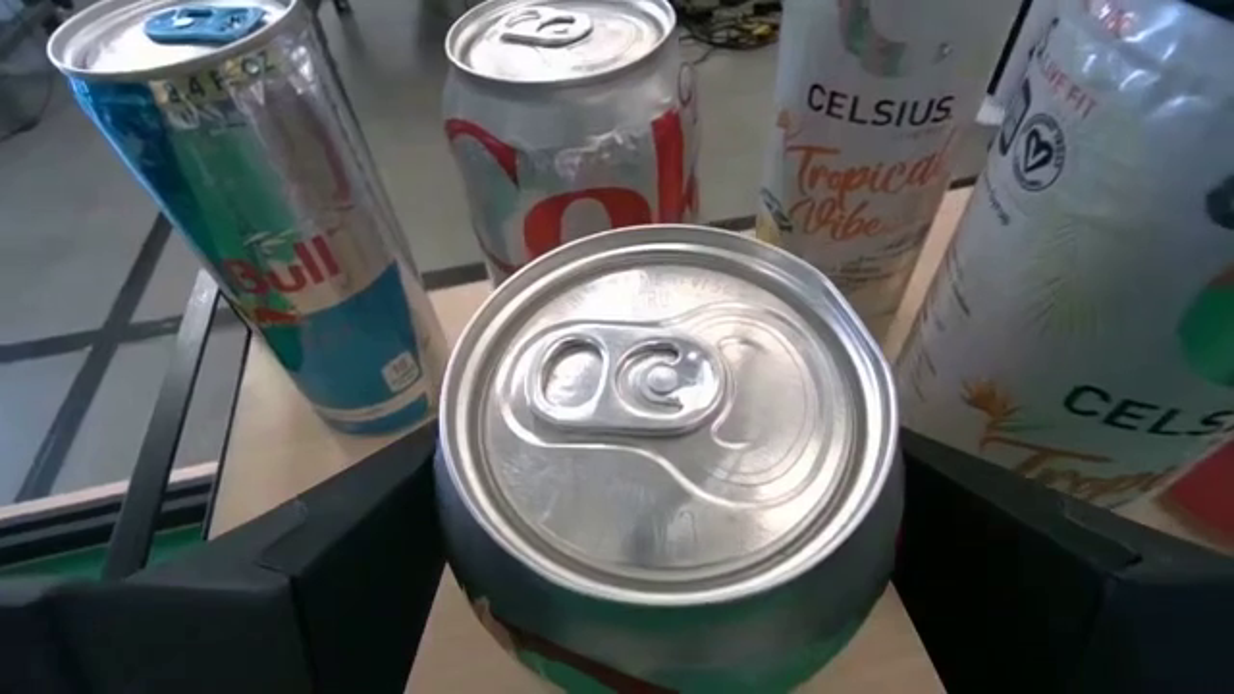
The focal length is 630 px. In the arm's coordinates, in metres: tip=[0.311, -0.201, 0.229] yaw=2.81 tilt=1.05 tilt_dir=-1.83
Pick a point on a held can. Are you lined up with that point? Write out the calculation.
Held can: at (666, 436)
Where the gripper would land, going straight down: (675, 453)
Error right in the image ≈ 0.000 m
Error up in the image ≈ -0.014 m, after correcting for the viewing angle (in raw pixels, the point is above the landing spot)
Image right, in the arm's axes = (cos(yaw), sin(yaw)) = (cos(2.81), sin(2.81)) = (-0.946, 0.326)
Image up, in the arm's axes = (-sin(yaw), cos(yaw)) = (-0.326, -0.946)
Move = error right × image right + error up × image up = 0.000 × (-0.946, 0.326) + (-0.014) × (-0.326, -0.946) = (0.005, 0.013) m
Goal = tip + move = (0.311, -0.201) + (0.005, 0.013) = (0.316, -0.188) m
Length of the move = √(0.005² + 0.013²) = 0.014 m
Lined up (within 0.02 m)? 0.014 < 0.02, so yes
